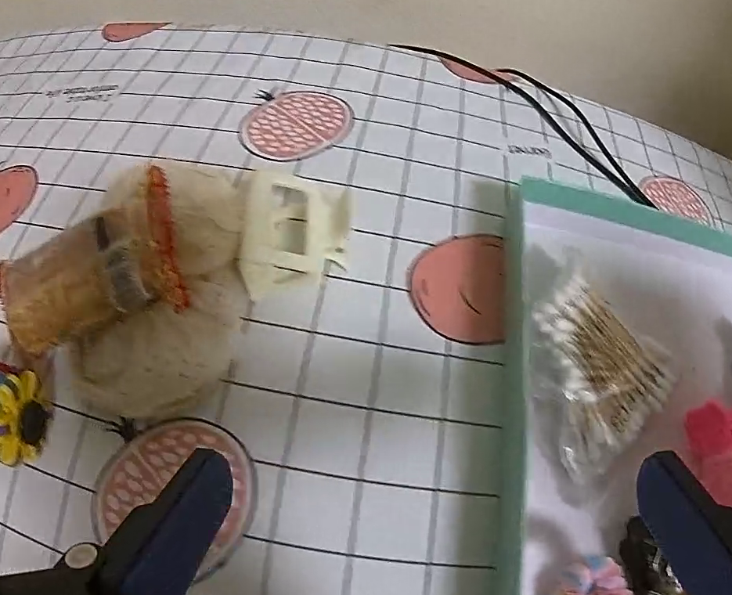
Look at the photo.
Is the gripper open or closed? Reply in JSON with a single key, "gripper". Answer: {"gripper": "open"}
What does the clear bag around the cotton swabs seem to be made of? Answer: It seems to be made of thin, transparent plastic.
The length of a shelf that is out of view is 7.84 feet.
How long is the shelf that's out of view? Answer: 7.84 feet
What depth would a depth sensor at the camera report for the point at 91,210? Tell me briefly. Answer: Its depth is about 0.217 meters.
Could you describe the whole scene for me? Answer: A surface covered with a white gridded cloth printed with pink fruit holds a few loose items on the left, including a packet with an orange-red edge, a cream plastic piece and a yellow flower ornament. On the right is a white box with a teal rim, holding a bag of cotton swabs and some colourful small items. Two dark gripper tips show at the bottom, and black cables run along the back.
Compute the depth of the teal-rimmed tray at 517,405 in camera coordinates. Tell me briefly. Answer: I'd estimate 0.163 meters.
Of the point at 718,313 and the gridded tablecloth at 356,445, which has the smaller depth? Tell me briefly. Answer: The gridded tablecloth at 356,445 is nearer.
